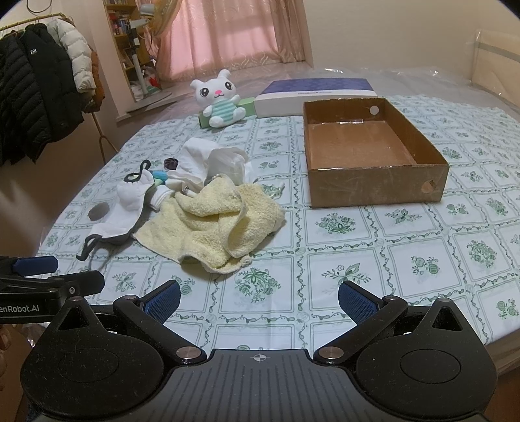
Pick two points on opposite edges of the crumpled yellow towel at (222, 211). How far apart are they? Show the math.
Actual span ≈ 13.3 cm
Edge pixels: (179, 262), (248, 183)
Span in the image = √((248 − 179)² + (262 − 183)²) = 105 px
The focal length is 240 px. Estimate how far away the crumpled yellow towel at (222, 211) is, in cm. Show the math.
Distance = focal length × actual span ÷ span in the image = 240 × 13.3 ÷ 105 = 30.4 cm
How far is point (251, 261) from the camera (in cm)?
29.5
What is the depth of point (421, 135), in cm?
33.3
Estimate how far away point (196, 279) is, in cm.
29.2
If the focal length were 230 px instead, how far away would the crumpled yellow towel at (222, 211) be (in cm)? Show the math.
Distance = focal length × actual span ÷ span in the image = 230 × 13.3 ÷ 105 = 29.1 cm
